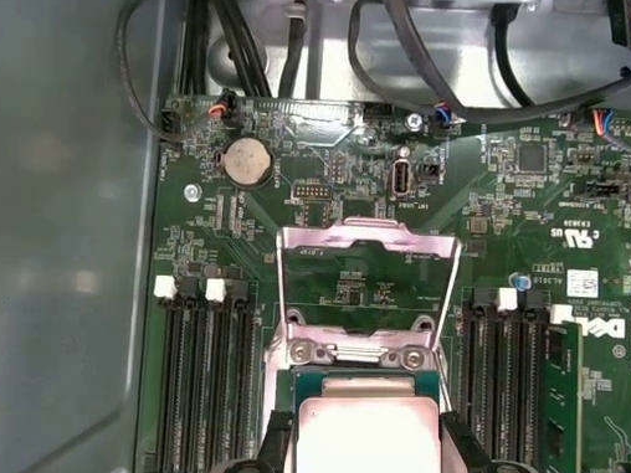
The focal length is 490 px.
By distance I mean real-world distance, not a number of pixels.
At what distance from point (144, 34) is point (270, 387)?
0.154m

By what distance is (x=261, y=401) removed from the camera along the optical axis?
20.8 cm

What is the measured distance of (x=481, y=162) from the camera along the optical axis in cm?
20.9

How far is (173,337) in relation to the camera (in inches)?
8.25

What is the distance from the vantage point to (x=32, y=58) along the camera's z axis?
0.129 meters

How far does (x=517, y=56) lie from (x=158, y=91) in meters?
0.164

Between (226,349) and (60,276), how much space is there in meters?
0.078

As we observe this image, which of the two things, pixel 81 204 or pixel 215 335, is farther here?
pixel 215 335

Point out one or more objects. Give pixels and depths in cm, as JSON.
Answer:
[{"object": "cpu cover", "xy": [368, 234], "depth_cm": 16.2}]

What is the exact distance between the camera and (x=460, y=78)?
0.225m

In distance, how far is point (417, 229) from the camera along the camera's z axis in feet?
0.682

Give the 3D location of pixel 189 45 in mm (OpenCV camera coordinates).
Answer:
(-60, -92, 234)

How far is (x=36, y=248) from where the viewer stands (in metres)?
0.140

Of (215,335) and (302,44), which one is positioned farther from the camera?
(302,44)

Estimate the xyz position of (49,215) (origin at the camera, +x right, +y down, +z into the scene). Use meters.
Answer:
(-0.077, -0.006, 0.144)

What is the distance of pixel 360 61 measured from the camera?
0.229 metres

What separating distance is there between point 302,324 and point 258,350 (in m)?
0.021
